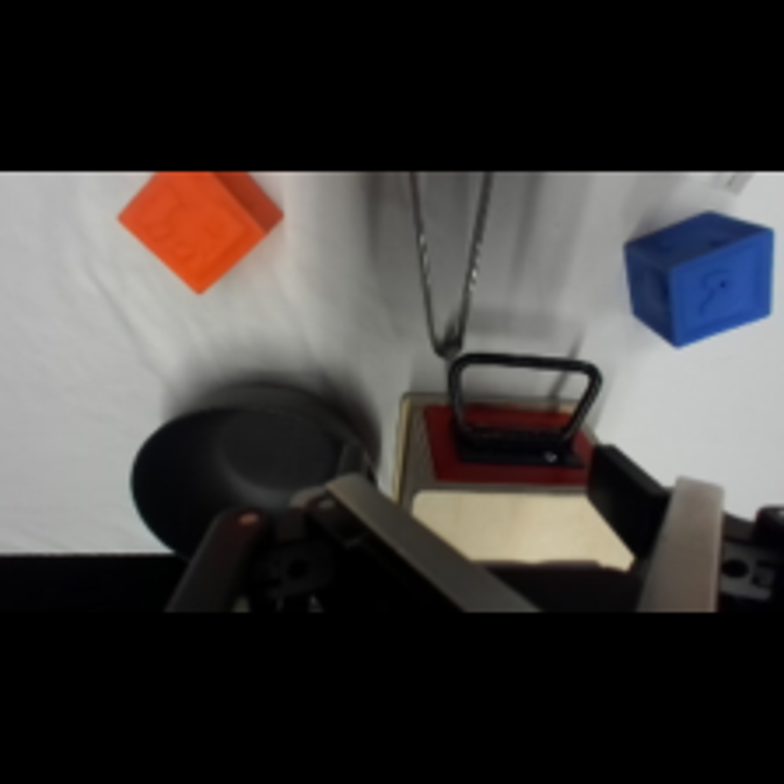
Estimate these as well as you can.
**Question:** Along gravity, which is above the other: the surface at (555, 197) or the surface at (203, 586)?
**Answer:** the surface at (203, 586)

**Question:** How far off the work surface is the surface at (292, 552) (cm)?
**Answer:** 22.8 cm

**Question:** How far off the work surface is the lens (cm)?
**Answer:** 29.6 cm

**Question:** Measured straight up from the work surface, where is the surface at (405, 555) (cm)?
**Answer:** 24.1 cm

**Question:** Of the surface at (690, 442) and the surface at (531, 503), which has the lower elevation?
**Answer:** the surface at (690, 442)

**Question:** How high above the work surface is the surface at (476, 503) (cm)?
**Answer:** 10.6 cm

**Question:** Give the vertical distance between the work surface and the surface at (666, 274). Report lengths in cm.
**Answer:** 4.6 cm

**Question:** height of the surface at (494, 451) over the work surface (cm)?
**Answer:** 6.0 cm

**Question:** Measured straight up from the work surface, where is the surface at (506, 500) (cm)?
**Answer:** 10.6 cm

